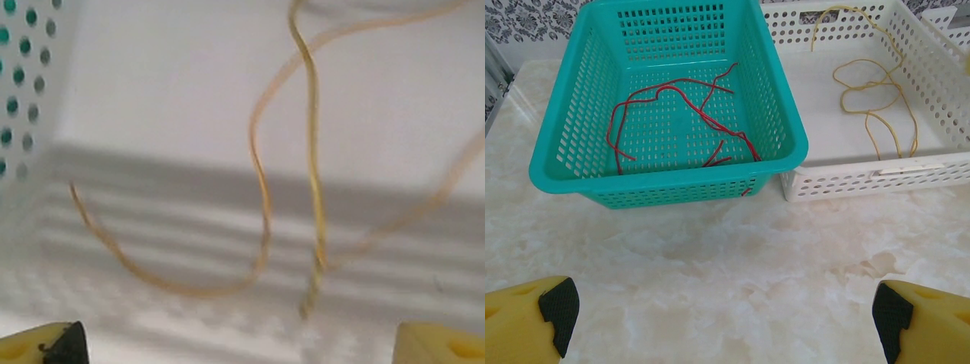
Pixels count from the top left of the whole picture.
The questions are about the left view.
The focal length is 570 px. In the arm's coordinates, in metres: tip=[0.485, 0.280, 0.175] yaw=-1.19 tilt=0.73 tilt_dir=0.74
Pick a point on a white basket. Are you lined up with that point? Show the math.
White basket: at (6, 45)
Going straight down, the gripper lands at: (347, 297)
Gap right in the image ≈ -0.139 m
Gap up in the image ≈ 0.108 m
Image right, in the arm's axes = (cos(yaw), sin(yaw)) = (cos(-1.19), sin(-1.19)) = (0.372, -0.928)
Image up, in the arm's axes = (-sin(yaw), cos(yaw)) = (0.928, 0.372)
Move = gap right * image right + gap up * image up = -0.139 * (0.372, -0.928) + 0.108 * (0.928, 0.372) = (0.049, 0.169) m
New position = tip + move = (0.485, 0.280) + (0.049, 0.169) = (0.534, 0.449) m
Length of the move = sqrt(0.049^2 + 0.169^2) = 0.176 m
Lined up (within 0.02 m)? 0.176 >= 0.02, so no
